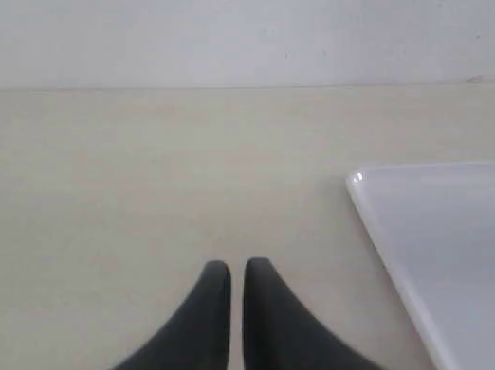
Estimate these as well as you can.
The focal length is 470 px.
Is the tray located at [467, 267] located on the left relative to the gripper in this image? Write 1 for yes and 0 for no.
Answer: 0
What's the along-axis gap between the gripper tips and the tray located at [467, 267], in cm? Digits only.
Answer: 22.4
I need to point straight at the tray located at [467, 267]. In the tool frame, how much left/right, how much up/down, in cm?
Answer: 17.9 to the right; 11.5 down
